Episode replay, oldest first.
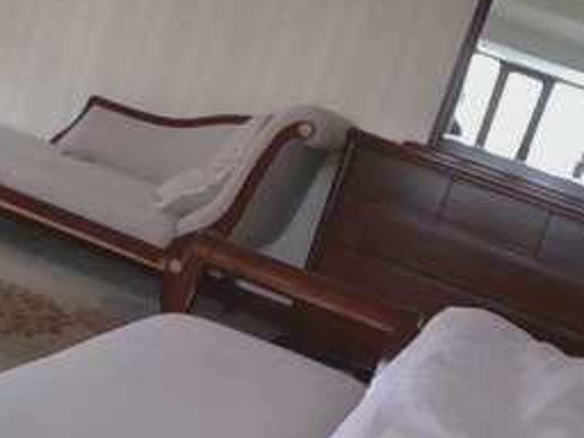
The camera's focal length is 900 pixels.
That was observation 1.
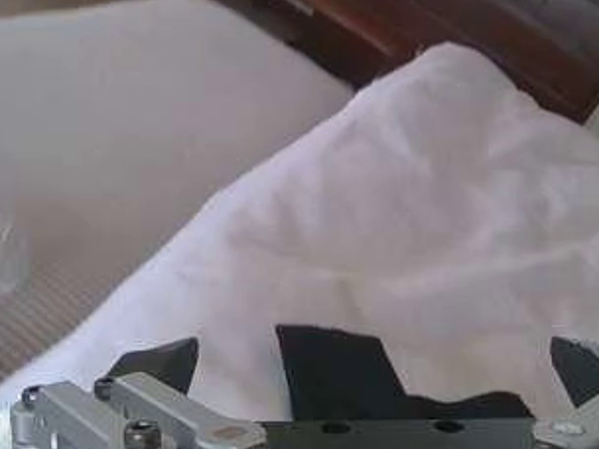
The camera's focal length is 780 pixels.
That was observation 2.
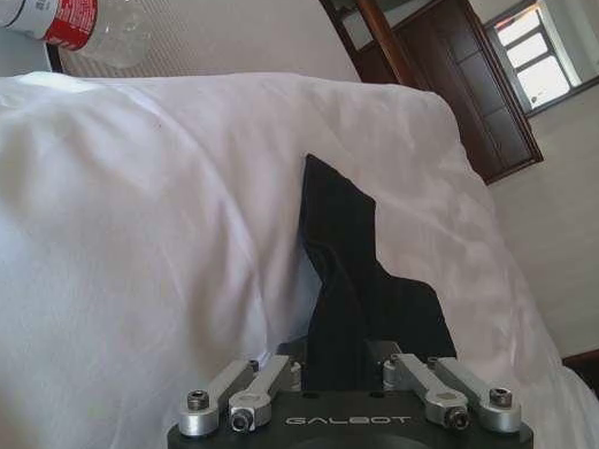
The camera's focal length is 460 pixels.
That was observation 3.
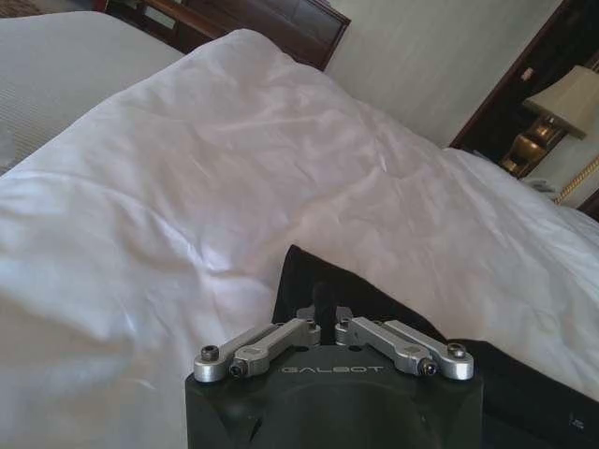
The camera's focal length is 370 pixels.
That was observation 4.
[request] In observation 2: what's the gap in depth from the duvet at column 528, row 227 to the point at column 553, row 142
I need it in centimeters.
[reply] 42 cm
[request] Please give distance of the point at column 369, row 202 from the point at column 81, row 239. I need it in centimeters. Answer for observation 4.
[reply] 46 cm
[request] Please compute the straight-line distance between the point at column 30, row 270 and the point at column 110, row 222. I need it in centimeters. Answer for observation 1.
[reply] 37 cm
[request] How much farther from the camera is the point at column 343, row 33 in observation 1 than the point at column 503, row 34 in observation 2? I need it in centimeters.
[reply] 75 cm
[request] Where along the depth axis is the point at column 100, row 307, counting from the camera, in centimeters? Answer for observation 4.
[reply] 21 cm
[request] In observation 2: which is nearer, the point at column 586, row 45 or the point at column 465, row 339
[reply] the point at column 465, row 339
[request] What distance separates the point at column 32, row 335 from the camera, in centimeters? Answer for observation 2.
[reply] 59 cm
